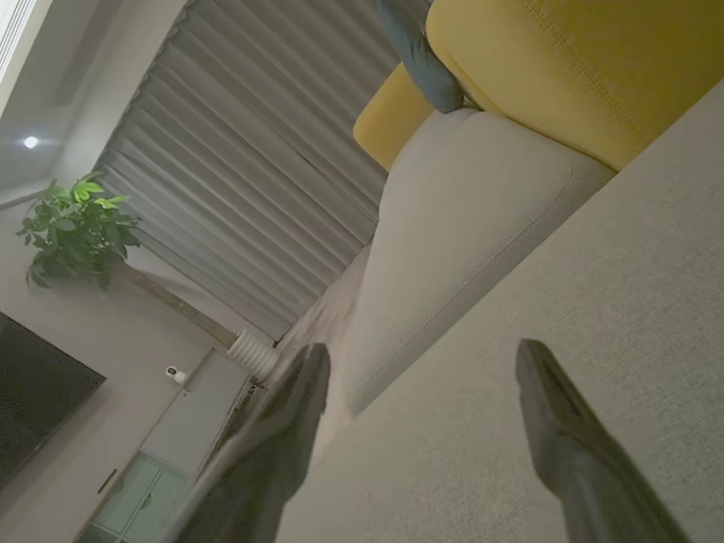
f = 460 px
what is distance of the spot at (107, 343) to the camera
(in metres)
Approximately 3.31 m.

At what distance from the camera does the spot at (233, 78) appear, in metres?
Looks like 3.81 m.

nearer the camera? the spot at (168, 121) or the spot at (40, 340)
Going with the spot at (40, 340).

